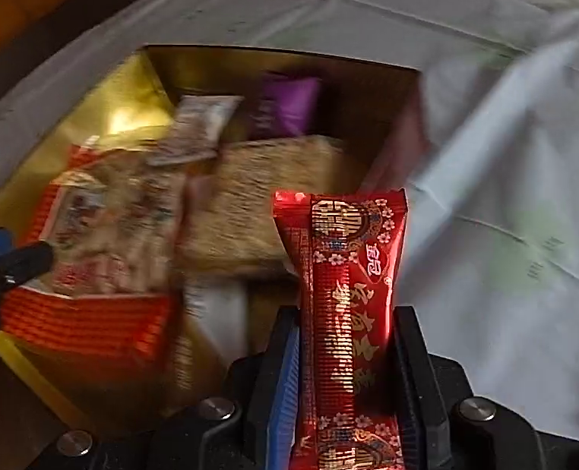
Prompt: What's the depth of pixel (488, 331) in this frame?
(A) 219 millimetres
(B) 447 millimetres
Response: (A) 219 millimetres

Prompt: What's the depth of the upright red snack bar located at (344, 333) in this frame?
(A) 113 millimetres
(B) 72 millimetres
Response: (A) 113 millimetres

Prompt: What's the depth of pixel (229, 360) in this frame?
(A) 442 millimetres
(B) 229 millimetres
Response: (B) 229 millimetres

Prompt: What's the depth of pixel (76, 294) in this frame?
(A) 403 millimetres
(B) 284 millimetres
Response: (B) 284 millimetres

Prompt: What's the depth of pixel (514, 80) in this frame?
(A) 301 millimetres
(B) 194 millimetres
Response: (A) 301 millimetres

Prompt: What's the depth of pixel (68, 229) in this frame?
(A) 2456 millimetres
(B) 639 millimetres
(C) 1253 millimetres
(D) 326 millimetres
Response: (D) 326 millimetres

